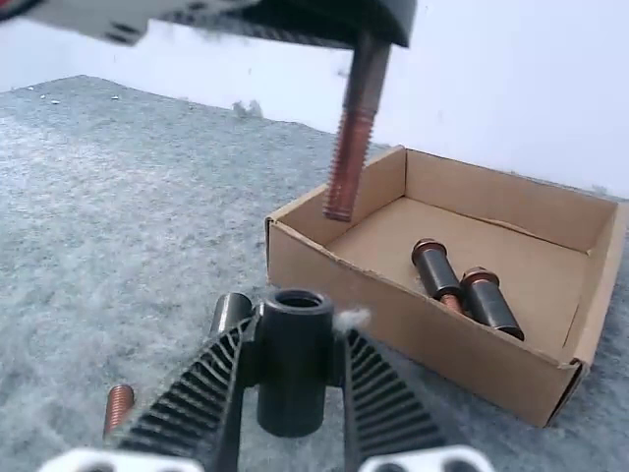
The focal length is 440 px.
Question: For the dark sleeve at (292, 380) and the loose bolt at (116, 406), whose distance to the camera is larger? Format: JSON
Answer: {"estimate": "loose bolt"}

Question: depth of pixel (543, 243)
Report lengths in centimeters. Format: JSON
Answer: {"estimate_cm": 29.2}

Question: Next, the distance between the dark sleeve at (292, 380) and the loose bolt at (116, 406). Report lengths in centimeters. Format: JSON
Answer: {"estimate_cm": 9.9}

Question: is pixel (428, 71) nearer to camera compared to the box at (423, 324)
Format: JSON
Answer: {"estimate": false}

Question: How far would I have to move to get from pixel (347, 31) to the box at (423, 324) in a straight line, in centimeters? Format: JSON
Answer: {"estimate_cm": 12.2}

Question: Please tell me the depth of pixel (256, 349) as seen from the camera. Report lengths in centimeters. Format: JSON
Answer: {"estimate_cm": 11.0}

